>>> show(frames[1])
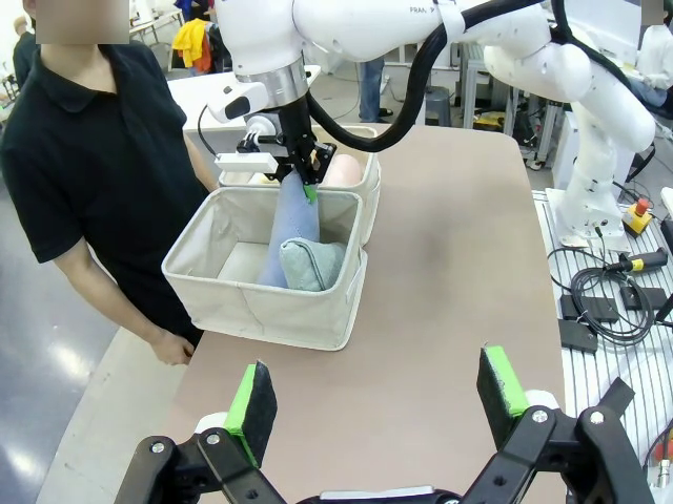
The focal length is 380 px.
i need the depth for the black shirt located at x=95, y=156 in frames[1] 52.2 centimetres
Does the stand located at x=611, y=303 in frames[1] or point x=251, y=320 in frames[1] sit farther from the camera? the stand located at x=611, y=303 in frames[1]
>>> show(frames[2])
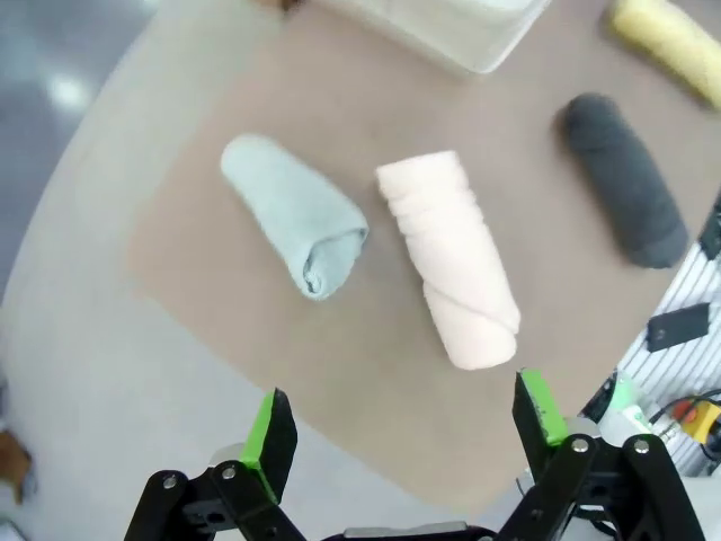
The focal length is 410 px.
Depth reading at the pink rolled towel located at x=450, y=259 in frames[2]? 37.1 centimetres
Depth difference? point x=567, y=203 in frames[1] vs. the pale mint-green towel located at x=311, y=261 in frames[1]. 38.4 centimetres
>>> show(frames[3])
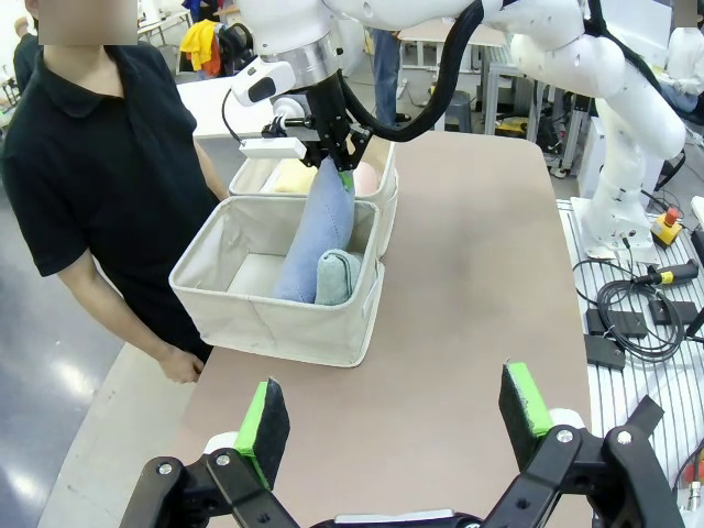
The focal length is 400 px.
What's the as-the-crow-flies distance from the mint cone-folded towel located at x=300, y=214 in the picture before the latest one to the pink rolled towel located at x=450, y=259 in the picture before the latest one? 15.2 centimetres
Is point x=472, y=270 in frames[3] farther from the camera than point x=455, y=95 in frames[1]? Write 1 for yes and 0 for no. 0
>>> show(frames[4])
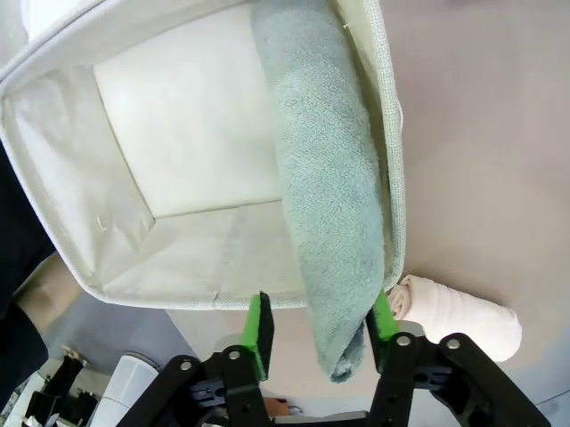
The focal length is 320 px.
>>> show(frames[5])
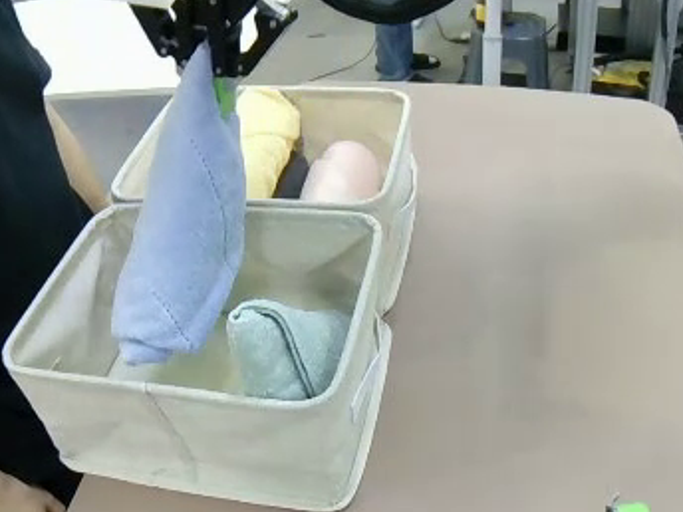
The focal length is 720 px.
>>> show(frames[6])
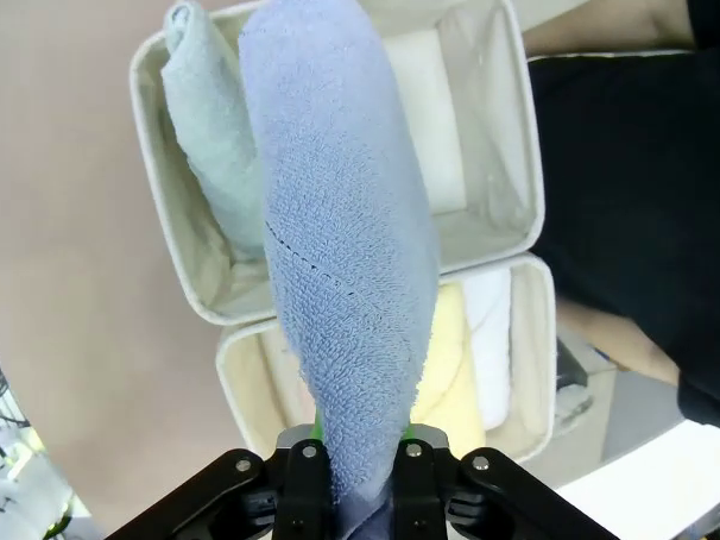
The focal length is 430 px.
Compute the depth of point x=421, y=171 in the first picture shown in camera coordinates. 88.2 centimetres
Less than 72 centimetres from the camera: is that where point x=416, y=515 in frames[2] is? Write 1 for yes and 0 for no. 0
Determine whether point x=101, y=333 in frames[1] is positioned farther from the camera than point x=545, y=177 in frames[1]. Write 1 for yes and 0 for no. 0
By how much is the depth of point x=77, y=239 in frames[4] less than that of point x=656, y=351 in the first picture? 36.3 centimetres
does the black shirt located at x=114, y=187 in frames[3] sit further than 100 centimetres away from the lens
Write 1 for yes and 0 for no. 0
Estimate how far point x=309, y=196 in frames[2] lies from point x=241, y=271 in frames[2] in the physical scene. 17.3 centimetres
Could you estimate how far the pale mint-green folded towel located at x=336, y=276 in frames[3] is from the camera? 51.3 centimetres
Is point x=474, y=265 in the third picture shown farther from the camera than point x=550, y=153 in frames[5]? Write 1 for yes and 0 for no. 0
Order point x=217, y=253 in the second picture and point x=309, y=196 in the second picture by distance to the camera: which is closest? point x=309, y=196 in the second picture
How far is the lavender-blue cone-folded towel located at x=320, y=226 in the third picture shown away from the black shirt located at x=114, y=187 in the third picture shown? 34.6 centimetres
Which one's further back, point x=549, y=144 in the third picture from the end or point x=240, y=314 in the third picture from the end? point x=240, y=314 in the third picture from the end
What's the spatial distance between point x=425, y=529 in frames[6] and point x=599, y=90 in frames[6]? 44.3 centimetres
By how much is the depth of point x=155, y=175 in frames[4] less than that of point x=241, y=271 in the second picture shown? 12.3 centimetres
